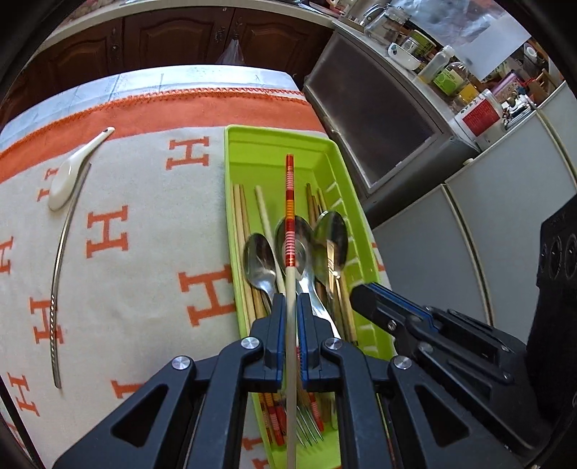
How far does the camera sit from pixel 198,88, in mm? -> 248
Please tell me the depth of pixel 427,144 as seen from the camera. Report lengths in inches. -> 16.4
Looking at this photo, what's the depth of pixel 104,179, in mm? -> 160
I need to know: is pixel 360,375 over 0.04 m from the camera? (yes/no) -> yes
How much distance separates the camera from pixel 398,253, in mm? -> 586
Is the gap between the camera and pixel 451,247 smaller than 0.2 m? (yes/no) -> no
